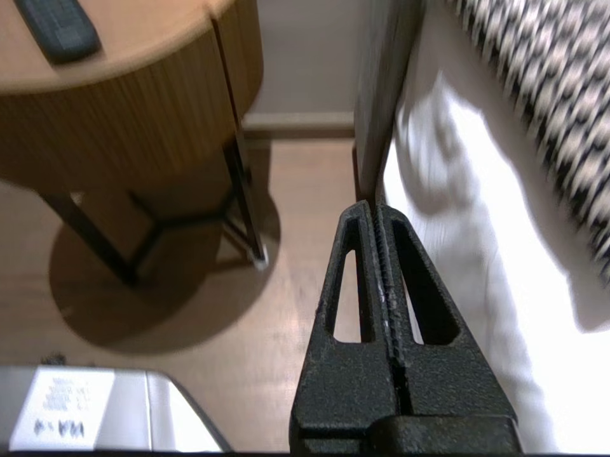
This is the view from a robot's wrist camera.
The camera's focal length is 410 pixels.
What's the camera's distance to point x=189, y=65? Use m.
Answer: 0.410 meters.
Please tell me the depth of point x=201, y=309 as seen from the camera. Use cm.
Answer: 88.1 centimeters.
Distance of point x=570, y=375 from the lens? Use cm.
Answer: 25.7 centimeters.
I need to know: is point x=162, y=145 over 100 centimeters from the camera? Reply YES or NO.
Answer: NO.
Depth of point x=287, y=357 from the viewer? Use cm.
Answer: 82.5 centimeters.
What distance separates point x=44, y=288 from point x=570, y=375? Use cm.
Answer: 98.6 centimeters.
